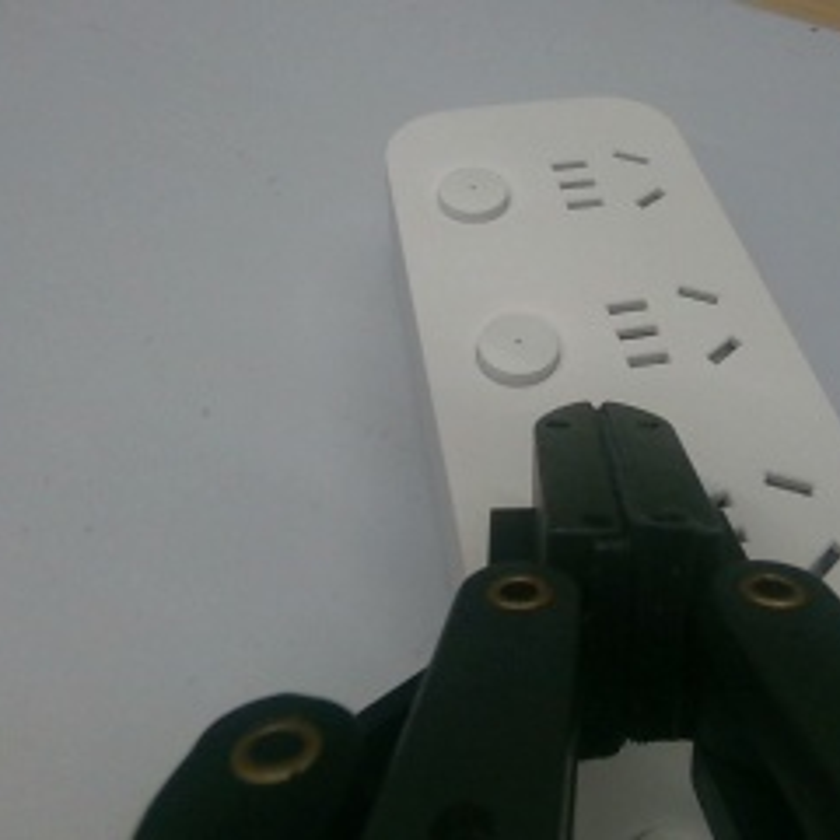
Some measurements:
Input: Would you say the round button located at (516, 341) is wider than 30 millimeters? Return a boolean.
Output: False
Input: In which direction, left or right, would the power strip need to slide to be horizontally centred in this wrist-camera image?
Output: Left
